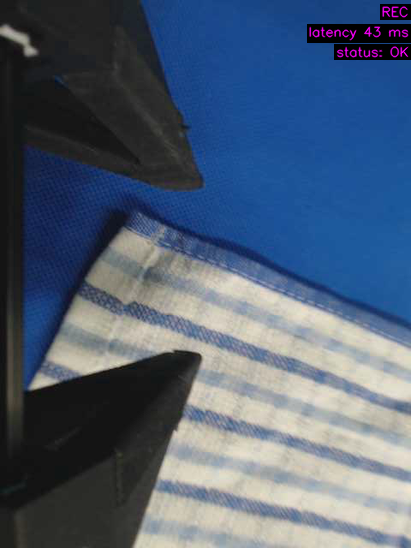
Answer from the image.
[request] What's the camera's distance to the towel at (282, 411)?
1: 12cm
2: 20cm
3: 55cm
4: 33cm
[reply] 2
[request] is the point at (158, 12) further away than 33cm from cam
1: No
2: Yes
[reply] 1
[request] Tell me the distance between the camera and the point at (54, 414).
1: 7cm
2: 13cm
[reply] 2
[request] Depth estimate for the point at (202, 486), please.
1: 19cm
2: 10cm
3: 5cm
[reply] 1
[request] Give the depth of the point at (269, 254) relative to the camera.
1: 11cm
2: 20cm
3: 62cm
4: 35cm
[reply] 2
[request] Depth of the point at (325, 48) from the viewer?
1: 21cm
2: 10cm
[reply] 1
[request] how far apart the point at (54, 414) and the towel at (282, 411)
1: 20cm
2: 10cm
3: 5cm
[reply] 2
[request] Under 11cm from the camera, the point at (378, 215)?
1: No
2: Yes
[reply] 1
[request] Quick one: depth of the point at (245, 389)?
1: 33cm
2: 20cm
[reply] 2
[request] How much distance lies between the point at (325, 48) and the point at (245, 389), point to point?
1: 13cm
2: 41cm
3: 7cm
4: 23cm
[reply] 1
